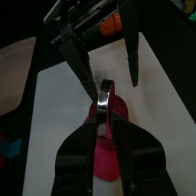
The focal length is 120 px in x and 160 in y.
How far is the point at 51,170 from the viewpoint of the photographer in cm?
18.7

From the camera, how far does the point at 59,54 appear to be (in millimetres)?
315

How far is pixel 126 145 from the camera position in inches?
3.34

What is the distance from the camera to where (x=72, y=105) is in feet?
0.768

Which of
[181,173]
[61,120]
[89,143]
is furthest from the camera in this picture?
[61,120]

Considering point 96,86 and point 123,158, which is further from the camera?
point 96,86

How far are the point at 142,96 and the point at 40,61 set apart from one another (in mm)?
264

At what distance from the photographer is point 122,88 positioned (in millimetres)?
228

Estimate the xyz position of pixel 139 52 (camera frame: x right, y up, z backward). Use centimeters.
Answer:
(9.1, 7.5, -26.0)

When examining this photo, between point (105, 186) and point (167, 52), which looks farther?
point (167, 52)

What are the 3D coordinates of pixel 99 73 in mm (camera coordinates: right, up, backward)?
(2, 39, -256)

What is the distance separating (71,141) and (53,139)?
142 millimetres

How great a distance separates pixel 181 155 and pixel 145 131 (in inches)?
4.41

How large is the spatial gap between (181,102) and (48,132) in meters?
0.233

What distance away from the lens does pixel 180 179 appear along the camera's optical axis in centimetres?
15.0

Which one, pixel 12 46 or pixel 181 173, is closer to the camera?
pixel 181 173

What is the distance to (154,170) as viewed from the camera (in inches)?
2.79

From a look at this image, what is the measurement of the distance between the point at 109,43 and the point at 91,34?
47 millimetres

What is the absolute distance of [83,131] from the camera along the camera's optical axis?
0.097 meters

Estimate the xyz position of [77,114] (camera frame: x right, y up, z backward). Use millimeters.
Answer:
(-38, -23, -222)

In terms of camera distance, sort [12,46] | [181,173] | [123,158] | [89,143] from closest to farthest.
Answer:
[89,143]
[123,158]
[181,173]
[12,46]

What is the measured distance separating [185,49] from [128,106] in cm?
15.4

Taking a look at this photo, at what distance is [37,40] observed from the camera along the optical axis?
1.205ft
